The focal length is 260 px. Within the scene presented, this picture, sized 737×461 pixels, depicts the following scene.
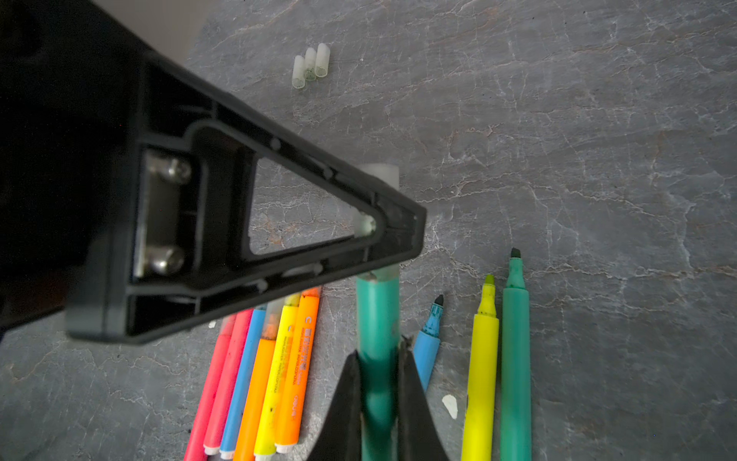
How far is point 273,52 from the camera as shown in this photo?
1.210ft

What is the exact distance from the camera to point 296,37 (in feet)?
1.190

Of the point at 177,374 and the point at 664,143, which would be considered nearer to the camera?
the point at 664,143

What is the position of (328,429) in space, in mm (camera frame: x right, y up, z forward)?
(-12, -49, 65)

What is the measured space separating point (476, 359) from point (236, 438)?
0.595ft

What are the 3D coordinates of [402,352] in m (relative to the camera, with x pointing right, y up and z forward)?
(0.008, -0.041, 0.086)

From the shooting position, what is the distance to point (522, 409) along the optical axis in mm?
144

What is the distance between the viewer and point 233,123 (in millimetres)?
64

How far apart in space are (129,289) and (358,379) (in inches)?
2.44

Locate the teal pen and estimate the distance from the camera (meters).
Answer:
[379, 315], 0.086 meters

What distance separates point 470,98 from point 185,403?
1.174 feet

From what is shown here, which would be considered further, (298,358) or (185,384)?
(185,384)

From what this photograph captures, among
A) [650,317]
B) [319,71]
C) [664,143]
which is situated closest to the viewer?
[650,317]

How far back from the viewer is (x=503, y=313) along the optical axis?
165 millimetres

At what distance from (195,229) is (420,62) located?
27.4 centimetres

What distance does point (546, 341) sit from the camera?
161 mm

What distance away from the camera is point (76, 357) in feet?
0.955

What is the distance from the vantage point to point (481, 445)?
0.472 ft
